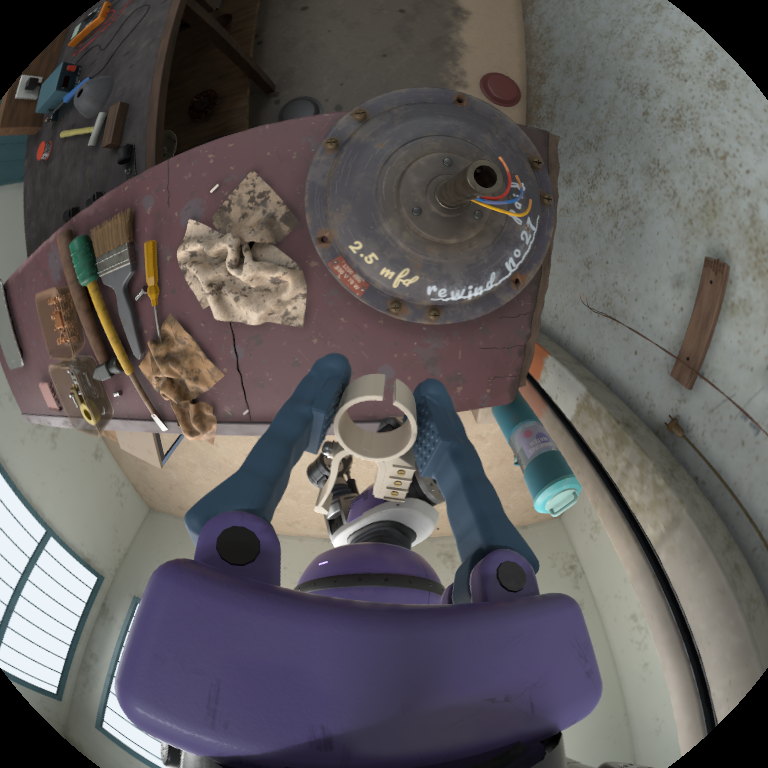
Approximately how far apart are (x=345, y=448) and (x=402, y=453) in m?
0.024

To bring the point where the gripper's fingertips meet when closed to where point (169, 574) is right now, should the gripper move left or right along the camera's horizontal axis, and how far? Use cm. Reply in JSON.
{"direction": "left", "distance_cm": 3.0}

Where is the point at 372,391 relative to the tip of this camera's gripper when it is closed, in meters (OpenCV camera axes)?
(-0.002, -0.002, -0.027)

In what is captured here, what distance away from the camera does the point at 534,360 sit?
2.377 feet

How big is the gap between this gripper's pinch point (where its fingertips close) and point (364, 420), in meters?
0.215

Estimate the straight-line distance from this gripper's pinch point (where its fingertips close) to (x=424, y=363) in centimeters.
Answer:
18.1

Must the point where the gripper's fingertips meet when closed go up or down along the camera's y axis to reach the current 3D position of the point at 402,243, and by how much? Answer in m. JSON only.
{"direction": "up", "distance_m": 0.104}

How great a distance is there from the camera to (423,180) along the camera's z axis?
15.8cm

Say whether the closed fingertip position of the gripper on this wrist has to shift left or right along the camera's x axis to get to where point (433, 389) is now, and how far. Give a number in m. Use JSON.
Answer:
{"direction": "right", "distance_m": 0.024}

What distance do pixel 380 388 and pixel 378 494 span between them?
0.201 ft

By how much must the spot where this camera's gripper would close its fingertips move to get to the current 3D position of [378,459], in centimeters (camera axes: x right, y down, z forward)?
(0.0, 2.8, -1.4)

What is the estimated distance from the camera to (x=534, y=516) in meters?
1.930

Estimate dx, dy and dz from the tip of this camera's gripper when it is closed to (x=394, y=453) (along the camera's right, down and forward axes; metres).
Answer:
(0.007, 0.025, -0.015)

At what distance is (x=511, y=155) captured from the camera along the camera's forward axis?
15.3cm

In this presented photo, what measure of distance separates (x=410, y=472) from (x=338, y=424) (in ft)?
0.141

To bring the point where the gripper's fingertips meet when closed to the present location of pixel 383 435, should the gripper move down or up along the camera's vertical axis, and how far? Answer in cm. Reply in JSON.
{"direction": "down", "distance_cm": 2.0}

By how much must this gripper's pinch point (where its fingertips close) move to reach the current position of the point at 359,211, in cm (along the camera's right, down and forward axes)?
(-1.5, -12.7, 4.4)

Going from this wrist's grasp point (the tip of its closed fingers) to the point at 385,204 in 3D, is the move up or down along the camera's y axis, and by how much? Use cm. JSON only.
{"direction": "up", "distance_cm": 12.9}

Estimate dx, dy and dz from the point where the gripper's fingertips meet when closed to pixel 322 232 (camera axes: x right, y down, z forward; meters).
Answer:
(-0.047, -0.126, 0.069)

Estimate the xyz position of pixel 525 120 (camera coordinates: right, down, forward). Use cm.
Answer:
(56.8, -105.8, 70.6)
